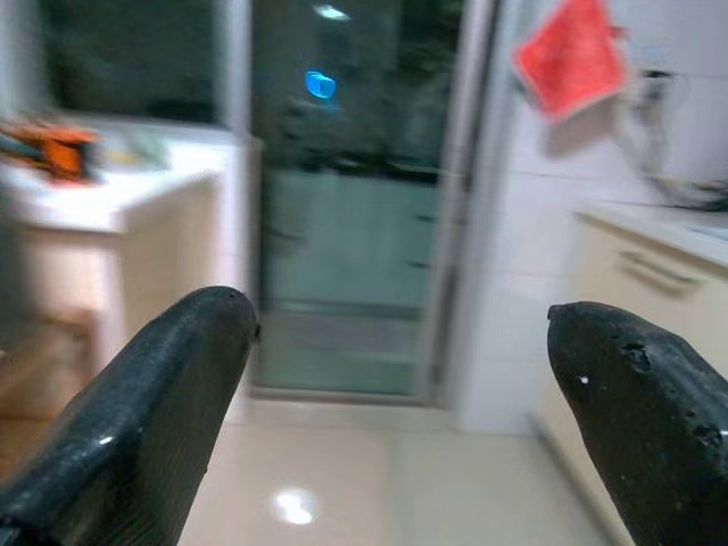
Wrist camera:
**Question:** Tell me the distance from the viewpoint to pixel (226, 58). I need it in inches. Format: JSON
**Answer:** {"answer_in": 42.3}

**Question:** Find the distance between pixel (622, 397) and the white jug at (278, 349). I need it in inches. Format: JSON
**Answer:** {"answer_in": null}

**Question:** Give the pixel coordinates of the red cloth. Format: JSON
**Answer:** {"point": [568, 57]}

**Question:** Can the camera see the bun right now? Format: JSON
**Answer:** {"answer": false}

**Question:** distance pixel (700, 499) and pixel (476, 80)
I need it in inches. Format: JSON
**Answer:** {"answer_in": 48.2}

